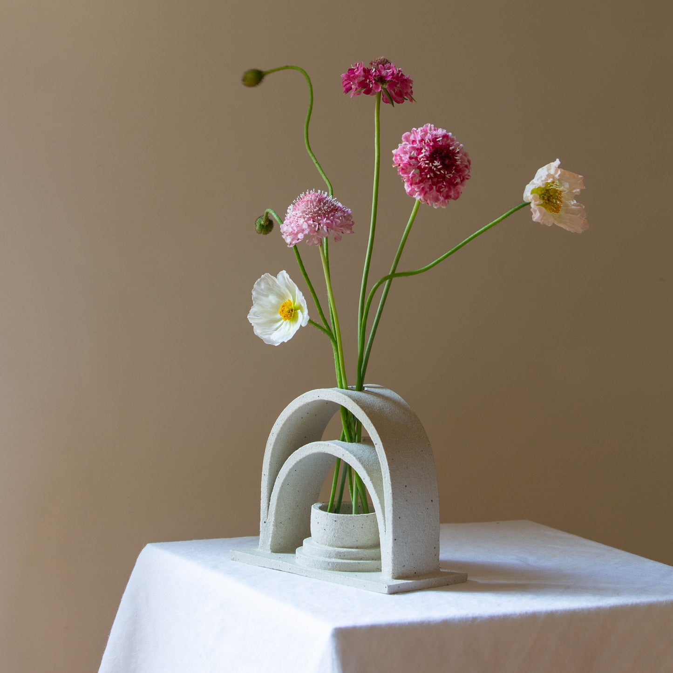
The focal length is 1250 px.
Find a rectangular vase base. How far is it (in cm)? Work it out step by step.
Pixel: (346, 577)
Edges: (231, 557), (463, 581)
Size in pixels = √((463 − 231)² + (581 − 557)²) = 233 px
True size ≈ 17.2 cm
Distance = focal length × true size / size in pixels = 1250 × 17.2 / 233 = 92.3 cm
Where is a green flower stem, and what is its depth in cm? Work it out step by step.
Pixel: (370, 241)
Edges: (357, 388), (379, 91)
Size in pixels = √((379 − 357)² + (388 − 91)²) = 298 px
True size ≈ 23.4 cm
Distance = focal length × true size / size in pixels = 1250 × 23.4 / 298 = 98.2 cm
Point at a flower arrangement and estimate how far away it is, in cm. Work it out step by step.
Pixel: (330, 219)
Edges: (330, 509), (441, 128)
Size in pixels = √((441 − 330)² + (509 − 128)²) = 397 px
True size ≈ 30.1 cm
Distance = focal length × true size / size in pixels = 1250 × 30.1 / 397 = 94.8 cm
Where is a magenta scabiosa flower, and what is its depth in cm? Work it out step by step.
Pixel: (432, 166)
Edges: (411, 129), (453, 199)
Size in pixels = √((453 − 411)² + (199 − 129)²) = 82 px
True size ≈ 6.0 cm
Distance = focal length × true size / size in pixels = 1250 × 6.0 / 82 = 91.5 cm
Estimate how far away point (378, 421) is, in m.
0.932
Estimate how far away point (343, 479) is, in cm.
99.5
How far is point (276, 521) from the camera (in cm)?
101.4
